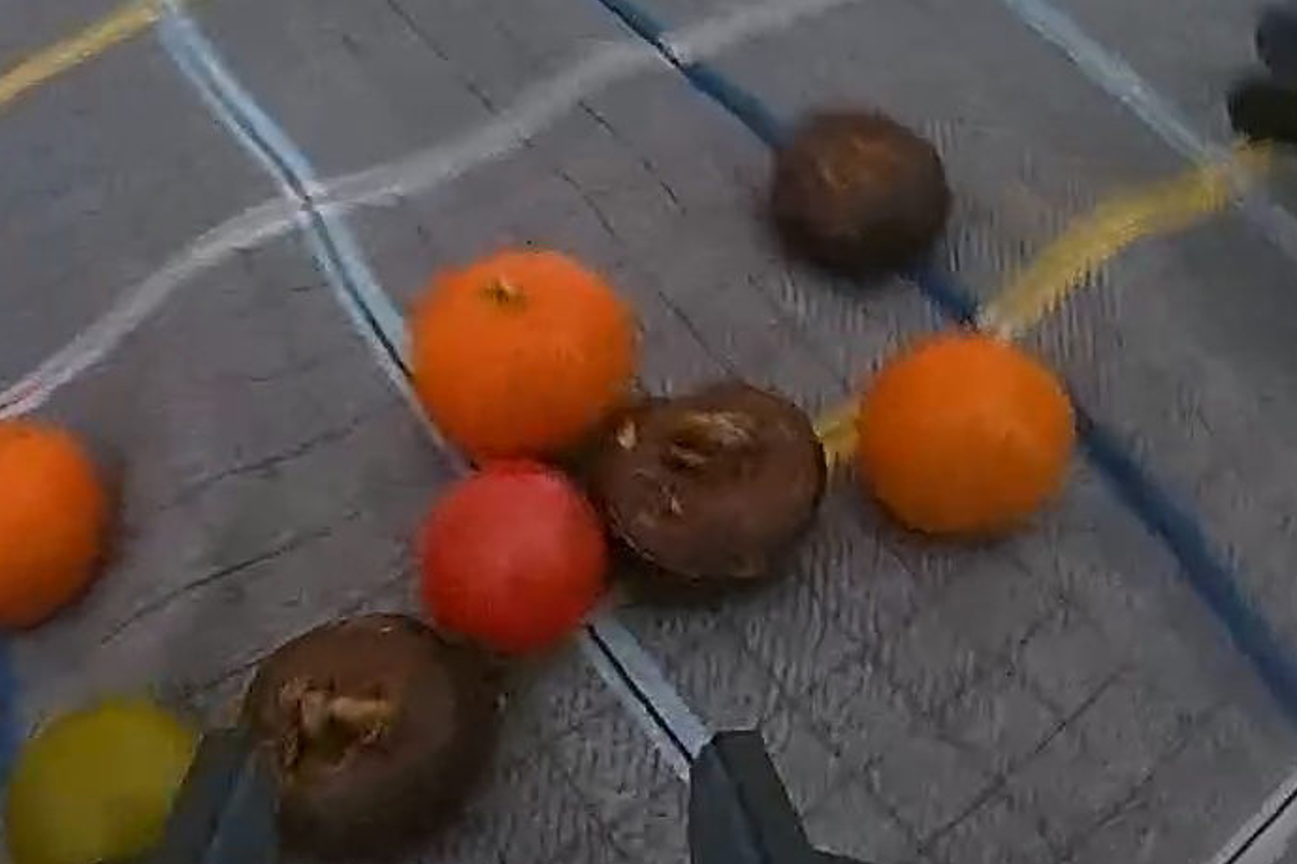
Question: For my lab report, what is the width of the red tomato? (Unit: mm)
Answer: The true width of the red tomato is 31 millimeters.

